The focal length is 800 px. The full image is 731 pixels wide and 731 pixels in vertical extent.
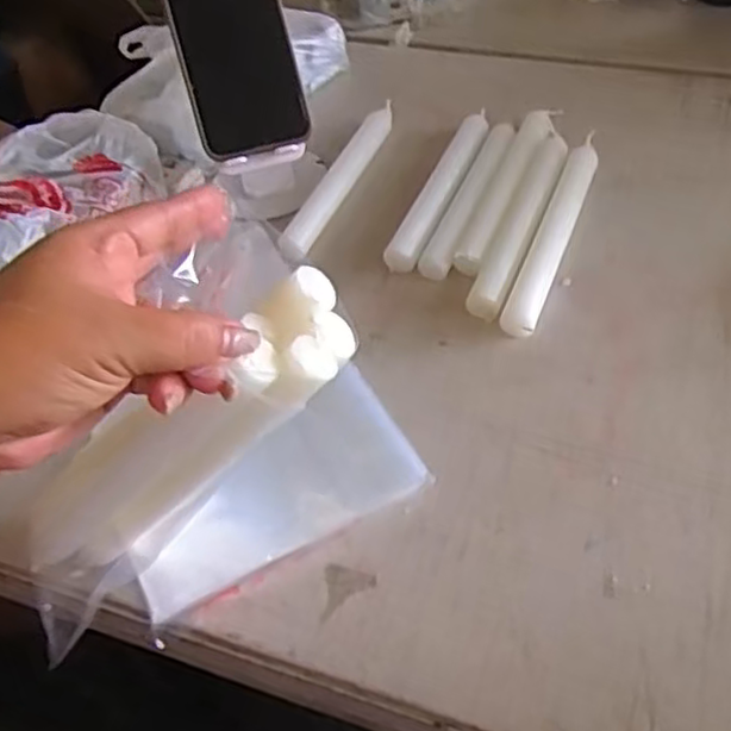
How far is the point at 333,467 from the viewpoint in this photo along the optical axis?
45.0 centimetres

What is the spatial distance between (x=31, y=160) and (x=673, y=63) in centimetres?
57.9

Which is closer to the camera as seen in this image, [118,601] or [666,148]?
[118,601]

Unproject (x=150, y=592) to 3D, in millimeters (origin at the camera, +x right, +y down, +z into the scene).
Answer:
(-107, 113, 422)

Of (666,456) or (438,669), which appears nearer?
(438,669)

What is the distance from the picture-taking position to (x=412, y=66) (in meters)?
0.791

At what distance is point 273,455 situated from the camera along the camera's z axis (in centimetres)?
45.1

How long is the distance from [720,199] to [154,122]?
46.4 cm

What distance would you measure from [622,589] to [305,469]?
17.6cm

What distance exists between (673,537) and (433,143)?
391mm

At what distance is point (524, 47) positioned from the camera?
80.2 cm

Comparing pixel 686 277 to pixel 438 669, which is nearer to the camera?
pixel 438 669

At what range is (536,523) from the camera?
0.428 meters

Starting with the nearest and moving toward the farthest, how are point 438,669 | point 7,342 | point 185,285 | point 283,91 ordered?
1. point 7,342
2. point 185,285
3. point 438,669
4. point 283,91

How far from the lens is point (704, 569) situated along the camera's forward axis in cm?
39.7

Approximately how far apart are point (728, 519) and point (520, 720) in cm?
14.9

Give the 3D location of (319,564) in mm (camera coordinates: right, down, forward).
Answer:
(-23, 103, 429)

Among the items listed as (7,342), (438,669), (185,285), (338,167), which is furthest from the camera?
(338,167)

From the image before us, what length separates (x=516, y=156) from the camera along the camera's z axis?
620 mm

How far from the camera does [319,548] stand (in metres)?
0.433

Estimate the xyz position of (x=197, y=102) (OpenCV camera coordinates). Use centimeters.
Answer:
(-12.5, -19.5, 59.3)

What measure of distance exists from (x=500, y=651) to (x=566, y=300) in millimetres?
236

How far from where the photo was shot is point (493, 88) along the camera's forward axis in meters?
0.733
